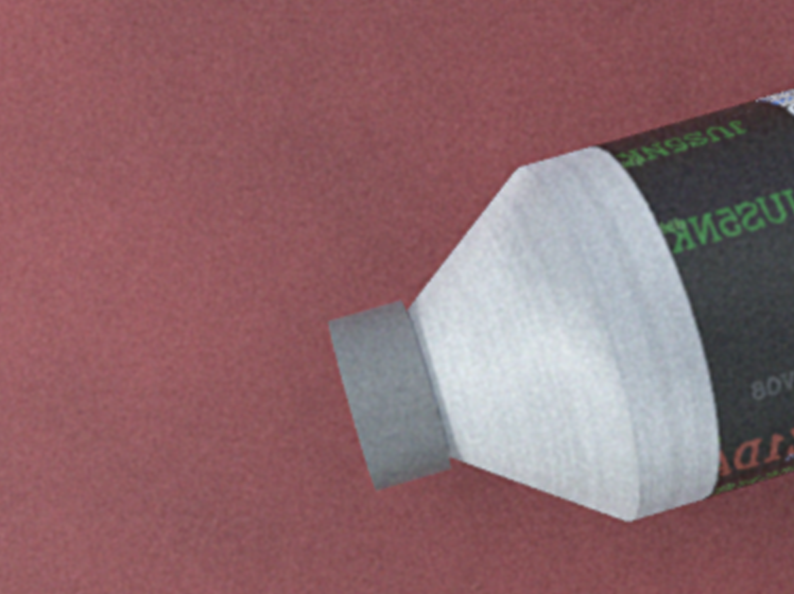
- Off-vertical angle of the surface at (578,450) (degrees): 39
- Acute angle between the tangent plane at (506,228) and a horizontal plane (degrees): 60
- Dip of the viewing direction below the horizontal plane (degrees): 85
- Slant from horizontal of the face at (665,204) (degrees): 29
